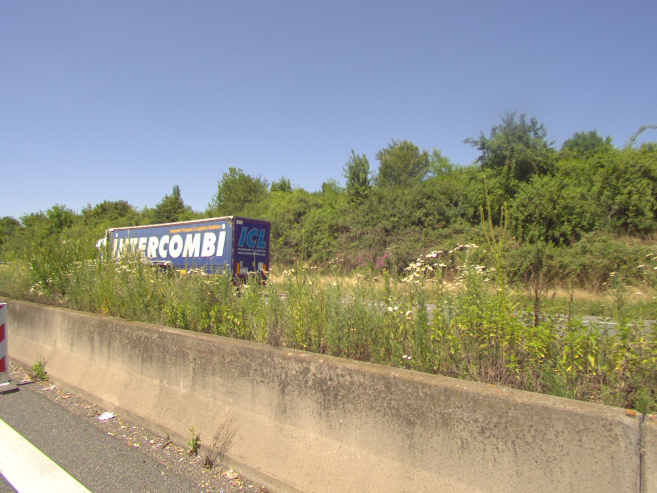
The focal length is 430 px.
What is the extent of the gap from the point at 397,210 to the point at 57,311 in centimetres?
2612

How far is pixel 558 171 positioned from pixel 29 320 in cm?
2773

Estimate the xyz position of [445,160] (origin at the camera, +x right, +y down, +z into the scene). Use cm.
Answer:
(941, -676, 3566)

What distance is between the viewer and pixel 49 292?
716 centimetres

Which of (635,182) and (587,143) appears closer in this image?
(635,182)

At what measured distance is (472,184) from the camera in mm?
27903

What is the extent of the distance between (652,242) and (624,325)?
2358cm

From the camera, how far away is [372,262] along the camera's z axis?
28073 millimetres

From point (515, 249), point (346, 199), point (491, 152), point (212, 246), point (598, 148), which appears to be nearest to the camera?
point (212, 246)

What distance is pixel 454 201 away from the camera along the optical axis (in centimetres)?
2939

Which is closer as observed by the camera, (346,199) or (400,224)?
(400,224)

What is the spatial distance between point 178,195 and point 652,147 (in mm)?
47346

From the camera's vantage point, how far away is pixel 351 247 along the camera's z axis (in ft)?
101

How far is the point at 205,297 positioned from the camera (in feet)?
14.5

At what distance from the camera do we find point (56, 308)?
5.59 m

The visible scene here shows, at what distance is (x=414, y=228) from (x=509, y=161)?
22.2 feet

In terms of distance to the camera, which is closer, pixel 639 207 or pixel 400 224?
pixel 639 207

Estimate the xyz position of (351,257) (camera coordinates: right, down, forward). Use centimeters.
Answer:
(159, 73, 3002)

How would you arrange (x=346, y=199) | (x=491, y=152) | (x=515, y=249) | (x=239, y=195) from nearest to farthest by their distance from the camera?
(x=515, y=249) → (x=491, y=152) → (x=346, y=199) → (x=239, y=195)

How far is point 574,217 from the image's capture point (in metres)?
23.4

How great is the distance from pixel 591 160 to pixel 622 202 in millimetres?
8747

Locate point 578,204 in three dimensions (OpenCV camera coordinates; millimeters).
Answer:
(13200, -2167, 23776)

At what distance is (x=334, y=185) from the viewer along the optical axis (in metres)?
42.0
